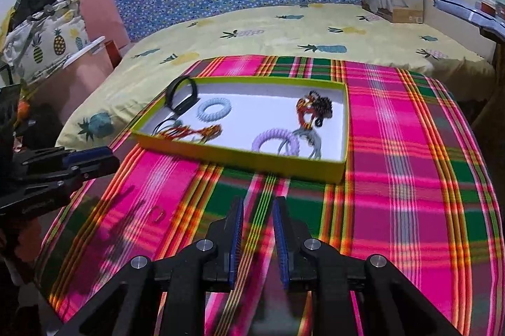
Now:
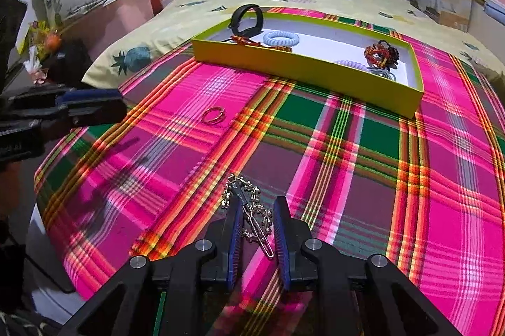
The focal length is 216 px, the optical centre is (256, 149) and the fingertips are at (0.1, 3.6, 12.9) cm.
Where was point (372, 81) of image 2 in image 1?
[290, 162]
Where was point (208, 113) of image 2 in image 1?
[152, 212]
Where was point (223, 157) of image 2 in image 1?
[167, 254]
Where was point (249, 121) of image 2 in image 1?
[183, 217]
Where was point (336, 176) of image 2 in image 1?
[255, 263]
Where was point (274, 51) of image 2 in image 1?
[197, 145]
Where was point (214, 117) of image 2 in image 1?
[157, 216]
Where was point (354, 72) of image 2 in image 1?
[271, 158]
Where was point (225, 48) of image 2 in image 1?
[158, 141]
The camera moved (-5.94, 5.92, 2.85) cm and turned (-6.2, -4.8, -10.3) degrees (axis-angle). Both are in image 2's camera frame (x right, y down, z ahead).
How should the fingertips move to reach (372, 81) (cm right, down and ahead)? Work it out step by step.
Same point in image 1: (290, 162)
Lens distortion: too large to triangulate
Depth by eye ≈ 17.2 cm
Right of the camera ≈ 10.7 cm
Down from the camera ≈ -6.3 cm
From the fingertips = (right, down, depth) - fingertips = (10.7, -6.3, 17.2) - (0.1, 3.6, 12.9) = (10.6, -9.9, 4.3) cm
Is that point where the fingertips would close? no
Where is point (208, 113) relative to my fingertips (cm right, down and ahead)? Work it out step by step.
Same point in image 1: (152, 212)
Lens distortion: too large to triangulate
Depth by eye ≈ 19.8 cm
Right of the camera = (x - centre x) × depth / focal length = (208 - 256) × 19.8 / 216 = -4.4 cm
Down from the camera = (y - centre y) × depth / focal length = (113 - 149) × 19.8 / 216 = -3.3 cm
From the fingertips = (right, down, depth) - fingertips = (-4.4, -3.3, 19.8) - (0.1, 3.6, 12.9) = (-4.5, -6.9, 6.9) cm
Is that point where the fingertips would close? no
